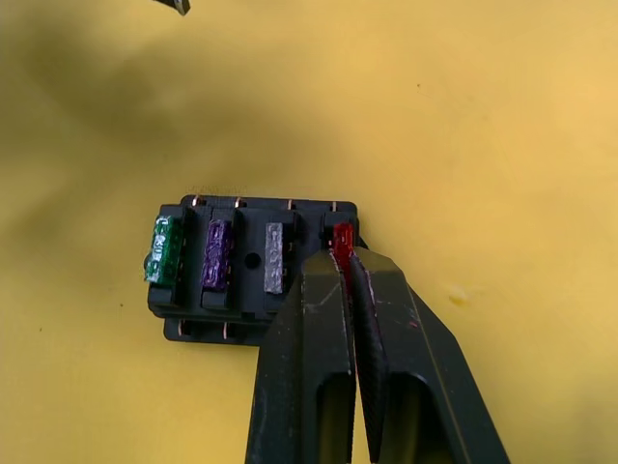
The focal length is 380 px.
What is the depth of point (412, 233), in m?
0.141
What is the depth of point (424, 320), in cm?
6.8
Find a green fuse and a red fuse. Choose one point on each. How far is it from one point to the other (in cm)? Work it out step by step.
Green fuse: at (161, 265), depth ~ 11.8 cm
Red fuse: at (344, 231), depth ~ 11.2 cm
Difference across the image ~ 5.7 cm
Depth difference = 11.8 - 11.2 = 0.6 cm
Distance = sqrt(difference across the image**2 + depth difference**2) = sqrt(5.7**2 + 0.6**2) = 5.7 cm
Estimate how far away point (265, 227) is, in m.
0.126
